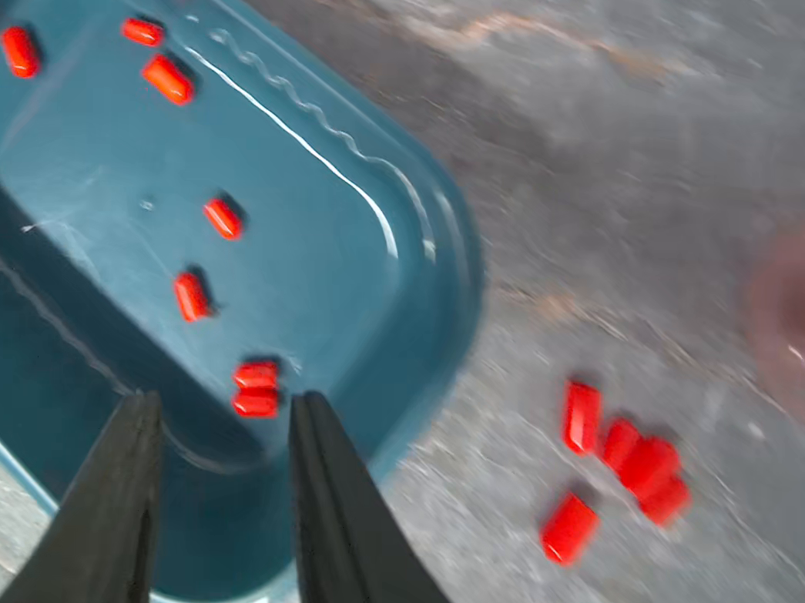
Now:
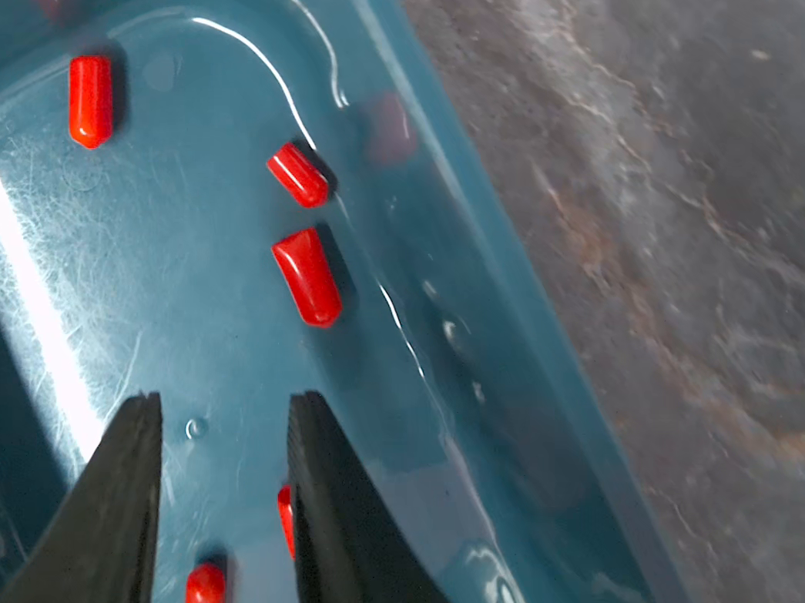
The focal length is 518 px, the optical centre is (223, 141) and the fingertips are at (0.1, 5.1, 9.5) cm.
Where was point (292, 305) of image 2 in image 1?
[169, 103]
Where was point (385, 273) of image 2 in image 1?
[212, 58]
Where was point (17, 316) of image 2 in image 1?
[25, 192]
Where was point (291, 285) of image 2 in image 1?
[160, 89]
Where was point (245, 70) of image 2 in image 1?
out of view
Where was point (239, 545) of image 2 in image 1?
[198, 259]
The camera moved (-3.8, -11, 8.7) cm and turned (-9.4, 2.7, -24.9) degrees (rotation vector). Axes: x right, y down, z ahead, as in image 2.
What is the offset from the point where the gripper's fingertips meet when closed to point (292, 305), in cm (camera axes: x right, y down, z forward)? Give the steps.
Same point in image 1: (169, 103)
Lens distortion: small
Without the rotation = (169, 103) rotated by (9.4, -2.7, 24.9) degrees = (183, -8)
Parallax in y = -8 - 305 = -313 px
Pixels from centre = -8 - 141 = -149 px
Depth = (focal length * move down - pixels from centre * move ahead) / parallax = (518 * (-11) - (-149) * 8.7) / (-313) = (-5698 - (-1296.3)) / (-313) = -4401.7 / (-313) = 14.1 cm
Right of the camera: about 1.9 cm
Down from the camera: about 4.2 cm
From the fingertips = (right, down, depth) - fingertips = (1.9, 4.2, 14.1) - (0.1, 5.1, 9.5) = (1.8, -0.9, 4.6) cm
Between the fingers? no
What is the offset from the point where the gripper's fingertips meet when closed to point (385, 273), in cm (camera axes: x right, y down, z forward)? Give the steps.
Same point in image 1: (212, 58)
Lens distortion: small
Without the rotation = (212, 58) rotated by (9.4, -2.7, 24.9) degrees = (244, -32)
Parallax in y = -32 - 273 = -305 px
Pixels from centre = -32 - 141 = -173 px
Depth = (focal length * move down - pixels from centre * move ahead) / parallax = (518 * (-11) - (-173) * 8.7) / (-305) = (-5698 - (-1505.1)) / (-305) = -4192.9 / (-305) = 13.7 cm
Right of the camera: about 4.3 cm
Down from the camera: about 3.3 cm
From the fingertips = (right, down, depth) - fingertips = (4.3, 3.3, 13.7) - (0.1, 5.1, 9.5) = (4.2, -1.8, 4.2) cm
Between the fingers? no
